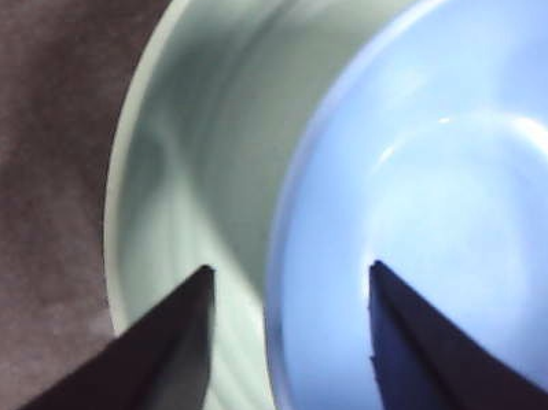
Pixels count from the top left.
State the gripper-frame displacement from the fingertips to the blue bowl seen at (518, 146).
Right 6.3 cm, up 0.5 cm and forward 6.1 cm.
